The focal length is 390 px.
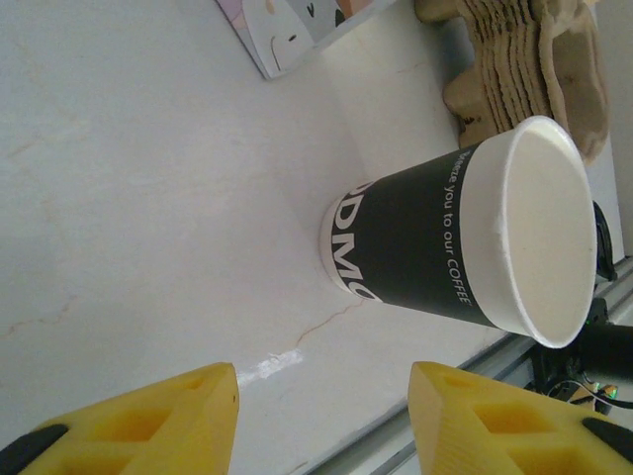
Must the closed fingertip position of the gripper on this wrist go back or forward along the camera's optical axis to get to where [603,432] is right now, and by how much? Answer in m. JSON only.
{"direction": "back", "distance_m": 0.034}

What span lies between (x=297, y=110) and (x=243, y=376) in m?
0.139

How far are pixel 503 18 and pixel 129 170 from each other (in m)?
0.239

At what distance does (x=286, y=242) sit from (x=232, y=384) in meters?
0.116

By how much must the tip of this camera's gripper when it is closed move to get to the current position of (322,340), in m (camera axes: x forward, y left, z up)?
(0.119, -0.002, -0.022)

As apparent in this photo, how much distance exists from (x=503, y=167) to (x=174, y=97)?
136 mm

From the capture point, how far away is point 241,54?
191mm

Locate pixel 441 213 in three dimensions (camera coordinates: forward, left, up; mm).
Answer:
(144, -46, 9)

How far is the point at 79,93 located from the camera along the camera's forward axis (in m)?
0.147

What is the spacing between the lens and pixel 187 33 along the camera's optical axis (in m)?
0.174

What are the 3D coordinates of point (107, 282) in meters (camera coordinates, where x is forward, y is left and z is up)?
(0.149, 0.081, -0.018)

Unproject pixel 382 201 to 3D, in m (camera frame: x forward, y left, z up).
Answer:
(0.177, -0.030, 0.016)

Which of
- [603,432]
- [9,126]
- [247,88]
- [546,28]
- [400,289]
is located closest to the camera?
[603,432]

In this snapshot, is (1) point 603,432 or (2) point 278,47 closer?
(1) point 603,432

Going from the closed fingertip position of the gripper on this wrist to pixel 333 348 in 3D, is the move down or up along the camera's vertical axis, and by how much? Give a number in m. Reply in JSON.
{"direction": "down", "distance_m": 0.028}

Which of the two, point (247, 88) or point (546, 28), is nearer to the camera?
point (247, 88)

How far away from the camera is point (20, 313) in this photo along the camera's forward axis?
132 mm

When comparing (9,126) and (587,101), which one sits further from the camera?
(587,101)

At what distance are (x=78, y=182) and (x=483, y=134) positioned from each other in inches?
9.97

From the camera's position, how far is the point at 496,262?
12.5 cm

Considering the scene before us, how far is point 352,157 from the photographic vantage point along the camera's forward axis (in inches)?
9.25

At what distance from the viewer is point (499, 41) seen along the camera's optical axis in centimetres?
24.5

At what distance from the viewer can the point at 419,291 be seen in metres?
0.161

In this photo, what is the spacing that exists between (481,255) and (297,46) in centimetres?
12.2

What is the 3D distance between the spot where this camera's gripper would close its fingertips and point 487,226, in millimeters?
74

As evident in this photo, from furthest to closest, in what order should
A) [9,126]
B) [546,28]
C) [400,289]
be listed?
[546,28] → [400,289] → [9,126]

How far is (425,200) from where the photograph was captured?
6.00 inches
